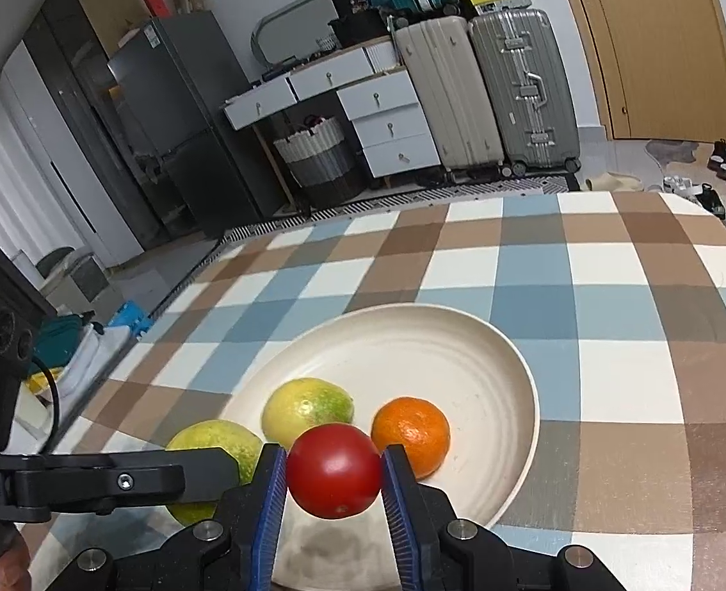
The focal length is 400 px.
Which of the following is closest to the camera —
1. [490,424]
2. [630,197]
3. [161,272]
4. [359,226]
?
[490,424]

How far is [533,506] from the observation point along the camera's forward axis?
176 millimetres

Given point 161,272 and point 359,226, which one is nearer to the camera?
point 359,226

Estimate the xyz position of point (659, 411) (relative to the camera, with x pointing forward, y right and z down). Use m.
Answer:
(0.189, 0.191, 0.062)

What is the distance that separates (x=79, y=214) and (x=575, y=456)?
4.520 m

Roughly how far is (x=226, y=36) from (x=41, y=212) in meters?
2.586

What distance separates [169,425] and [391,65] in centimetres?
204.6

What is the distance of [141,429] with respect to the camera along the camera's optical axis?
1.132 ft

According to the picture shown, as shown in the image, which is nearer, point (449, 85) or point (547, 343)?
point (547, 343)

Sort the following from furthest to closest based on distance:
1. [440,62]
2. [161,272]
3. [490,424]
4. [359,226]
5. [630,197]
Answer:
[161,272] → [440,62] → [359,226] → [630,197] → [490,424]

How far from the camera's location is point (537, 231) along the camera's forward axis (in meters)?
0.407

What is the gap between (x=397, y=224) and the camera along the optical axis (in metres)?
0.528

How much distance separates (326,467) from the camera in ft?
0.388

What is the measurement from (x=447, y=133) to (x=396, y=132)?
28.5 centimetres

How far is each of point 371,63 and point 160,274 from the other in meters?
2.256

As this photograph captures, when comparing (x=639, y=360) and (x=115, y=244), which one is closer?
(x=639, y=360)

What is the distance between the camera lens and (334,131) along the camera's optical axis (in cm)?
226.5

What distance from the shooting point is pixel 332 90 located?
2.022 metres

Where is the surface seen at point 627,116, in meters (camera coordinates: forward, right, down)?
(2.096, 1.856, -1.336)

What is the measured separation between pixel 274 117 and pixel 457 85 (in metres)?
1.288

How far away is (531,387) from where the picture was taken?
0.682 ft

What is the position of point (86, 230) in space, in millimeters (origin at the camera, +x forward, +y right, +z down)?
(3424, -2904, -826)

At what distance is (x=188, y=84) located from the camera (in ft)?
7.218
